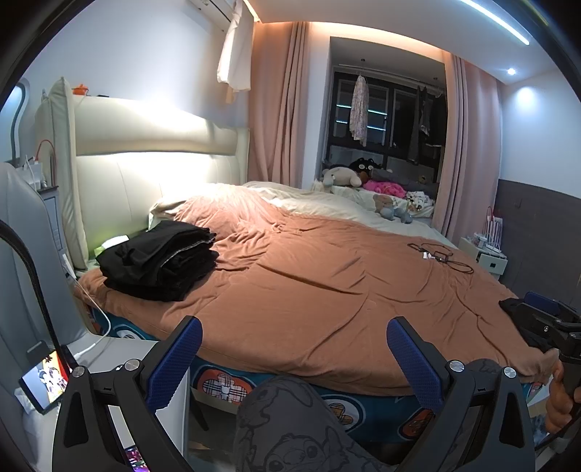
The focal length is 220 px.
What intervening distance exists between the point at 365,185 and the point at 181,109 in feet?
5.822

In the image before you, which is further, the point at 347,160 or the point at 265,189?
the point at 347,160

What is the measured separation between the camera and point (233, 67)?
1.129 metres

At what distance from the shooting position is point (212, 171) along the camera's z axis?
1.407 m

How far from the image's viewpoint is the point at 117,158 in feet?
2.131

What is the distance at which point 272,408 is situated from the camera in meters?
0.279

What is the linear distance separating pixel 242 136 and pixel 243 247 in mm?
1403

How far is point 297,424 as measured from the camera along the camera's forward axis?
25.0 centimetres

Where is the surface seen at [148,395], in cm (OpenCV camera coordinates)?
(-5.2, 5.3, 5.6)

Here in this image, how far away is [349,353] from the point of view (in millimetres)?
403

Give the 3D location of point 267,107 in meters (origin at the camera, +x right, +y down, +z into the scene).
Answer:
(-0.216, -1.264, 1.674)

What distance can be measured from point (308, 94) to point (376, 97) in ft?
3.899

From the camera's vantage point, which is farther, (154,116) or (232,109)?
(232,109)

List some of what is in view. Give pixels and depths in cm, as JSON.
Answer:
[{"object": "orange-brown duvet", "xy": [326, 283], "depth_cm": 66.3}, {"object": "small white plug", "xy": [426, 255], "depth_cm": 93.4}]

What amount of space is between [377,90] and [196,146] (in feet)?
7.701

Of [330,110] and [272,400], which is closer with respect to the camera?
[272,400]

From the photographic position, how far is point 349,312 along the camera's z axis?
0.538 meters

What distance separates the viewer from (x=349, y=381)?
1.233 ft
